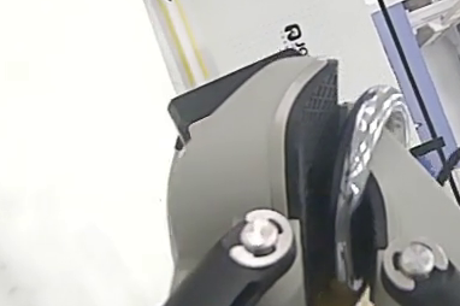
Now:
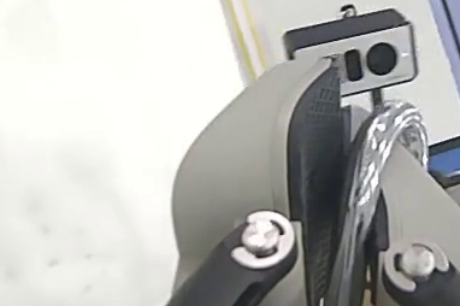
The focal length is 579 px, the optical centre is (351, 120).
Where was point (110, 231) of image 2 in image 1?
[40, 268]
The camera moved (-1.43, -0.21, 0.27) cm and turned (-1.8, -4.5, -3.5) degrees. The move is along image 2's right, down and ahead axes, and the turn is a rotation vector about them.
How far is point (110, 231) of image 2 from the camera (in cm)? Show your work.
Same point in image 1: (40, 268)
Lens distortion: too large to triangulate
Estimated depth ≈ 35.5 cm
